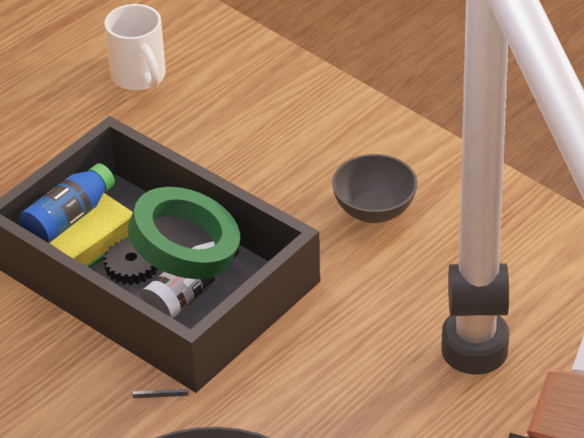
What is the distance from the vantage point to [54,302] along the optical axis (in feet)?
6.632

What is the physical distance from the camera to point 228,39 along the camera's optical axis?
234.2 cm

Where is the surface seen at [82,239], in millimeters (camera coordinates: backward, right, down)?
(-2043, -224, 21)

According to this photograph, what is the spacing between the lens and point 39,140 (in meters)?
2.215

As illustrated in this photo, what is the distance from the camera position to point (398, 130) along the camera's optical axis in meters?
2.212

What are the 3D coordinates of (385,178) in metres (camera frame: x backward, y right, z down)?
(-2.132, 0.104, -0.045)

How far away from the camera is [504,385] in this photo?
6.321ft

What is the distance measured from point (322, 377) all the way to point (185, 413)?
0.144m

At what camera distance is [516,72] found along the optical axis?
3.386 m

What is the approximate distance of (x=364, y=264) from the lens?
205.6 cm

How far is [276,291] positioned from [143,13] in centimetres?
46.9

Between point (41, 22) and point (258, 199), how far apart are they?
50.0cm

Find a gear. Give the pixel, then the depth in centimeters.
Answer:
[127,264], 204.1 centimeters

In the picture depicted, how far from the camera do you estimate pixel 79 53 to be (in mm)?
2329

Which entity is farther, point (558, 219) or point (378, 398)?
point (558, 219)

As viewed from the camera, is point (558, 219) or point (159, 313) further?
point (558, 219)

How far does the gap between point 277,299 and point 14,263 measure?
0.286 m

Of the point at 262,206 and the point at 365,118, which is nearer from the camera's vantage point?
the point at 262,206
